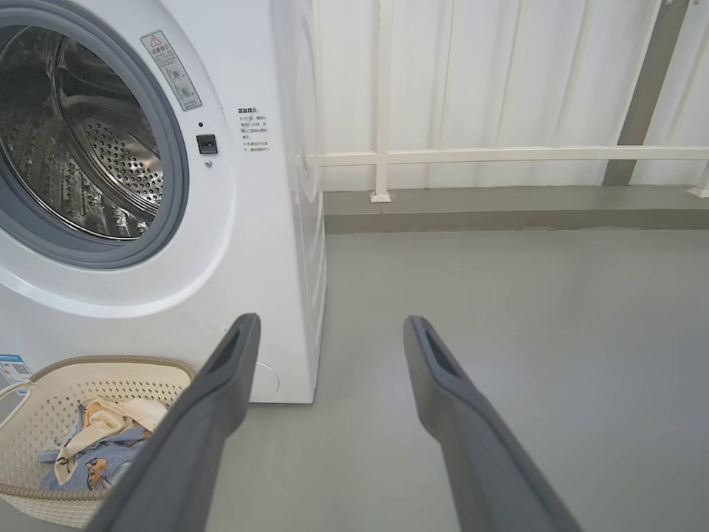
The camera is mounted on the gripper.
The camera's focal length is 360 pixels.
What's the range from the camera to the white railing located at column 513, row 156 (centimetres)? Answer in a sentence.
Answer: The camera sees the white railing located at column 513, row 156 at a depth of 120.7 centimetres.
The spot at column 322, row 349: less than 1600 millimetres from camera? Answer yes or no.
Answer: yes
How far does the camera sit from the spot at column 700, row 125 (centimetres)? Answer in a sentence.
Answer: In this image, the depth of the spot at column 700, row 125 is roughly 113.4 centimetres.
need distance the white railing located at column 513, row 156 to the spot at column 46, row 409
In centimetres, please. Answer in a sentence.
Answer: A straight line from the white railing located at column 513, row 156 to the spot at column 46, row 409 would be 133.0 centimetres long.
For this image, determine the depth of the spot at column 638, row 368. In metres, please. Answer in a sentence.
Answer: The camera sees the spot at column 638, row 368 at a depth of 0.689 metres.
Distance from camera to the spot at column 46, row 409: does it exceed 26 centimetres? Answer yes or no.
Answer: yes
